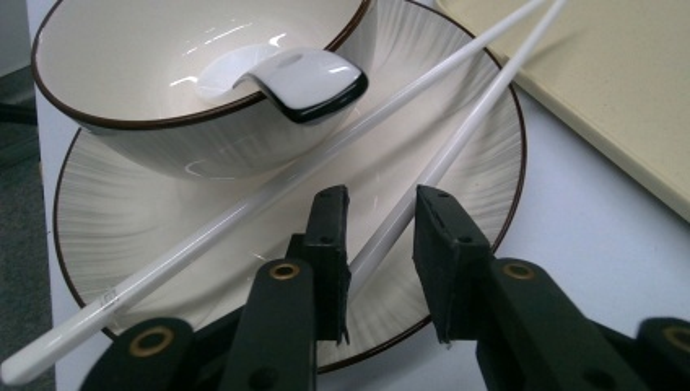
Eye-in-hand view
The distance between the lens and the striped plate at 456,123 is 0.152 m.
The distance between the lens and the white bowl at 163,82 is 0.146 m.
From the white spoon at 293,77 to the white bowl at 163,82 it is 0.102 m.
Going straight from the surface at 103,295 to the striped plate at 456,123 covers 0.146 m.
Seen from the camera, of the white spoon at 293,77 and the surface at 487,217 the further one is the surface at 487,217.
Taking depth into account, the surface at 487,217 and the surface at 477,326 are 0.052 m apart.
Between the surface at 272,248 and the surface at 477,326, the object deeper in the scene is the surface at 272,248.
